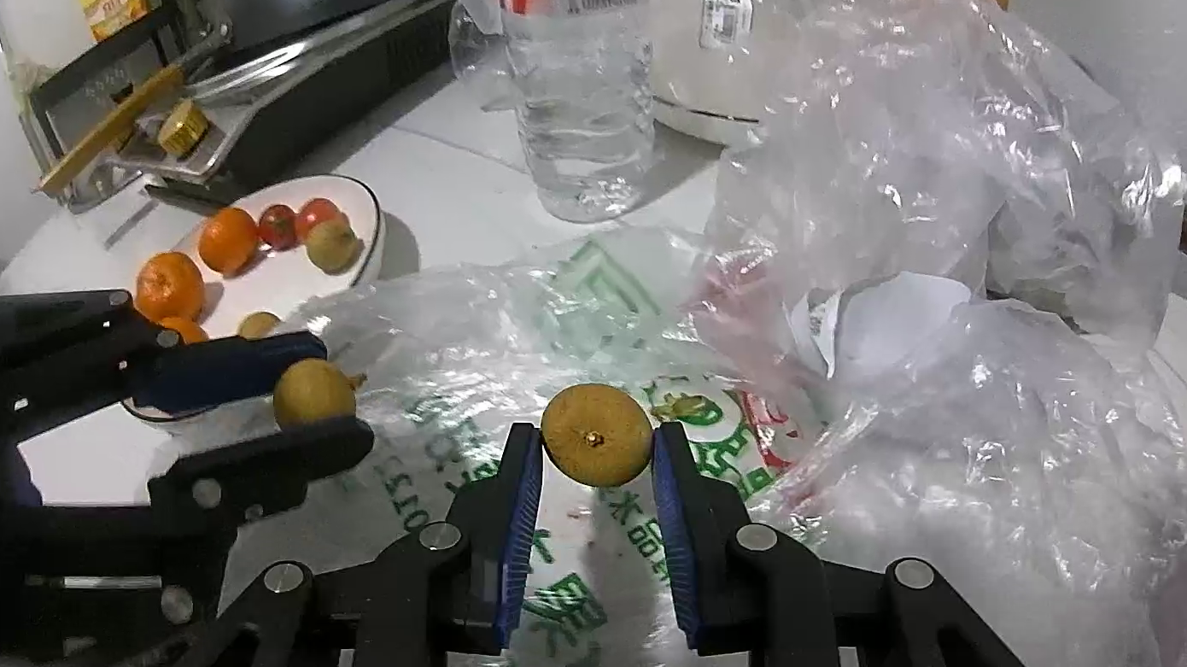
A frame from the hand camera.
### In the horizontal range covered by the small brown-yellow fruit at (594, 432) and the orange fruit at (229, 239), is the orange fruit at (229, 239) at the right or left end?
A: left B: right
A

### If a vertical line swept across the image from right to left, which would it hit last: the orange fruit at (229, 239) or the small brown-yellow fruit at (594, 432)?
A: the orange fruit B: the small brown-yellow fruit
A

### After exchanging the positions of the orange fruit at (229, 239) and the small brown-yellow fruit at (594, 432), would the camera see the small brown-yellow fruit at (594, 432) as the more distant of the two?
A: yes B: no
A

